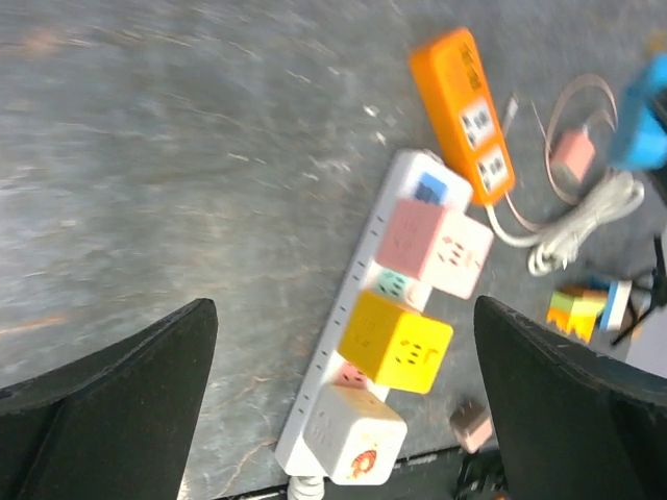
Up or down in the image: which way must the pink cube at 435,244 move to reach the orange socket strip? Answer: Up.
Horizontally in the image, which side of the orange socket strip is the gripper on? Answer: Left.
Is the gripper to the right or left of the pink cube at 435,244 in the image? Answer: Left.
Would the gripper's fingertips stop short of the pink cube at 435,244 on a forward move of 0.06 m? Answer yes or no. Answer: Yes.
